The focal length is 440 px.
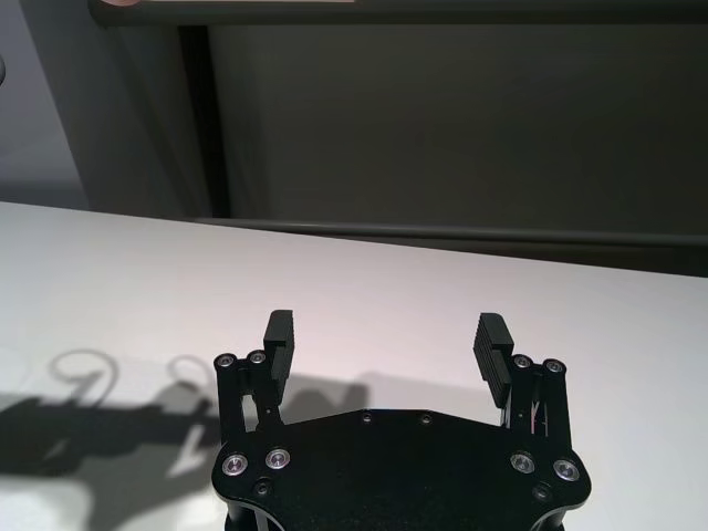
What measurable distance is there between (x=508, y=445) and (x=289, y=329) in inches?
3.39

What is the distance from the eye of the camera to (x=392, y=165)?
35.08 inches

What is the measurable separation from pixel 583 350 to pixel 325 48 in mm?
697

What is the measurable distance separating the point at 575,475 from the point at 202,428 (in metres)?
0.221

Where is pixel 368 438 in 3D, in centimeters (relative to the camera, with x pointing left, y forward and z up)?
(-0.3, 11.1, -4.3)

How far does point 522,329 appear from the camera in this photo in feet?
1.133

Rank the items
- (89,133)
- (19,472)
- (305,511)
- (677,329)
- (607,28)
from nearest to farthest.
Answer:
1. (305,511)
2. (19,472)
3. (677,329)
4. (89,133)
5. (607,28)

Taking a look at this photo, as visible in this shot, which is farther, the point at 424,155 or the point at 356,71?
the point at 424,155

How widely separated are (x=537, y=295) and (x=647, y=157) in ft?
2.097

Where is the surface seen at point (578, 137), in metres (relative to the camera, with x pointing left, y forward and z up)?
(-0.419, 0.820, 0.251)

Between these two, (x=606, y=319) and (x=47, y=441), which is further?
(x=606, y=319)

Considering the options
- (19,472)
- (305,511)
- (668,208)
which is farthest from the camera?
(668,208)

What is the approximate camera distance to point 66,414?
0.272 meters

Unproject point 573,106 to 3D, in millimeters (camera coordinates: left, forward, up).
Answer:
(-398, 793, 300)

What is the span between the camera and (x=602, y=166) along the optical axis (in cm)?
84.4

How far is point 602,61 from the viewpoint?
2.460ft

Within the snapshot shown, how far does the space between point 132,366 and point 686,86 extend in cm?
94.7

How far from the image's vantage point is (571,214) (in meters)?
0.901

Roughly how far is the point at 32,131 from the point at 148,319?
0.397 metres

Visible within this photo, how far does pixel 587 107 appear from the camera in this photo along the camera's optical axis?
791mm

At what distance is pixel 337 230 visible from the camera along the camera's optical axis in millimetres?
804

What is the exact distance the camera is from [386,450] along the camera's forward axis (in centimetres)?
10.8
